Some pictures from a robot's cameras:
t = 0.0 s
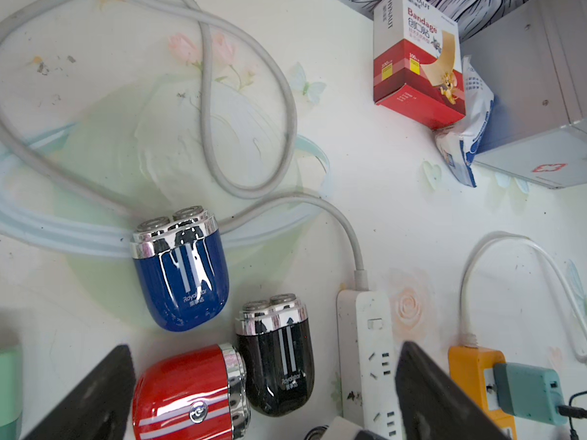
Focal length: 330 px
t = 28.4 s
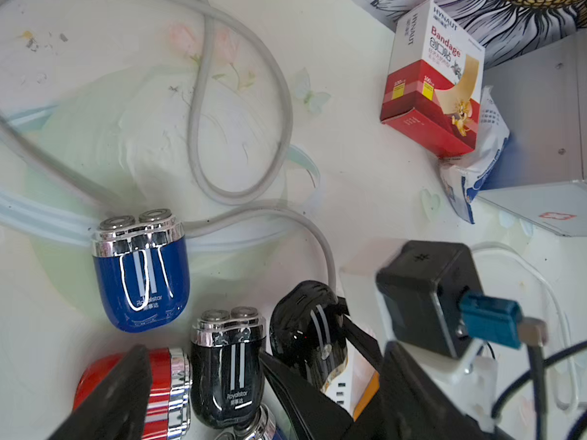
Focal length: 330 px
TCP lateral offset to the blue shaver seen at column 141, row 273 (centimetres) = 8 to the left
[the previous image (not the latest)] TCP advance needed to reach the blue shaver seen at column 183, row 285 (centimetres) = 9
